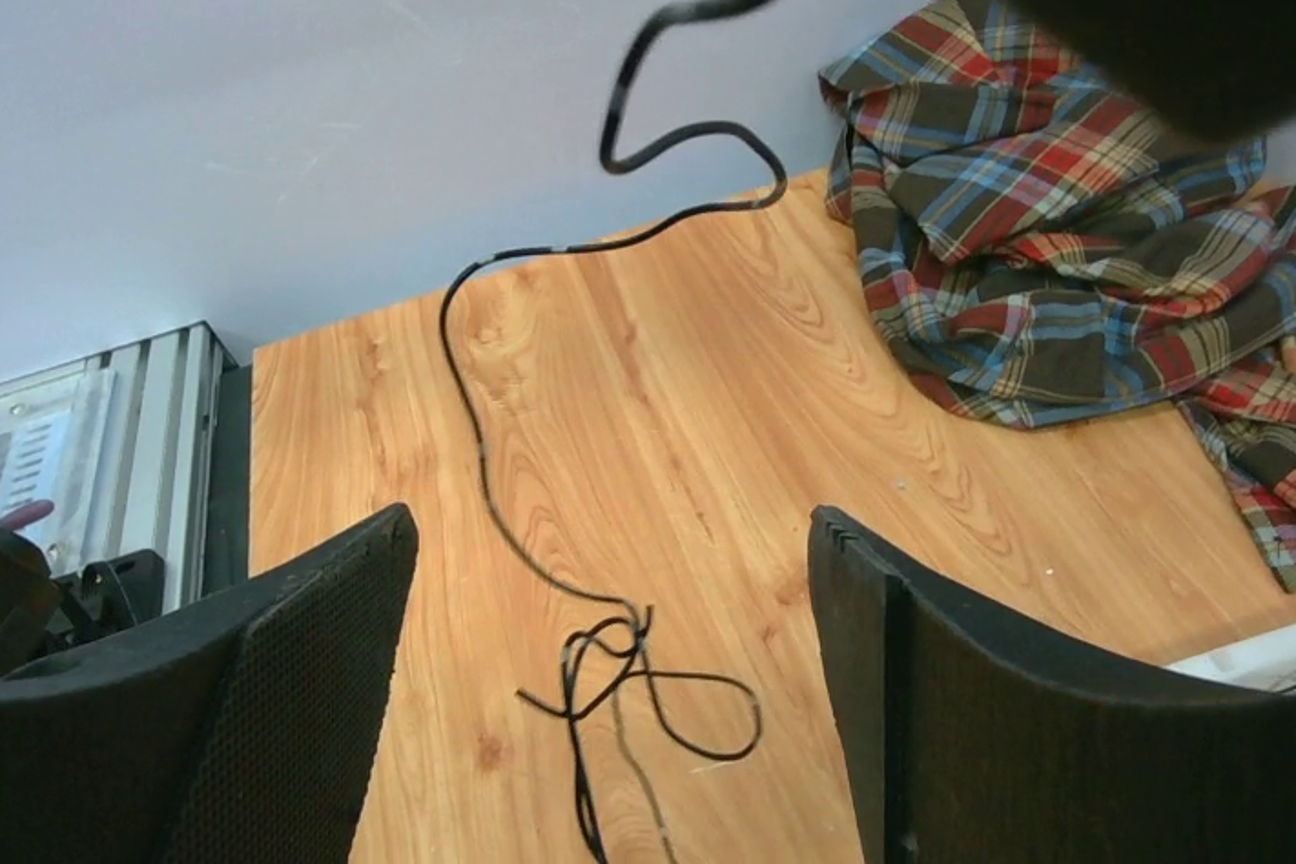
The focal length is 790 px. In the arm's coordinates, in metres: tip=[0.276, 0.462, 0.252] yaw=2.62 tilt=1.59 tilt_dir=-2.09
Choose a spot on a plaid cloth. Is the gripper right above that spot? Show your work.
Plaid cloth: pixel (1089, 285)
Going straight down, the gripper lands at: (695, 844)
Error right in the image: about 0.244 m
Error up in the image: about 0.281 m
Image right, in the arm's axes = (cos(yaw), sin(yaw)) = (cos(2.62), sin(2.62)) = (-0.867, 0.498)
Image up, in the arm's axes = (-sin(yaw), cos(yaw)) = (-0.498, -0.867)
Move = error right * image right + error up * image up = 0.244 * (-0.867, 0.498) + 0.281 * (-0.498, -0.867) = (-0.351, -0.122) m
Goal = tip + move = (0.276, 0.462) + (-0.351, -0.122) = (-0.075, 0.340) m
Length of the move = sqrt((-0.351)^2 + (-0.122)^2) = 0.372 m
Lined up (within 0.02 m)? 0.372 >= 0.02, so no
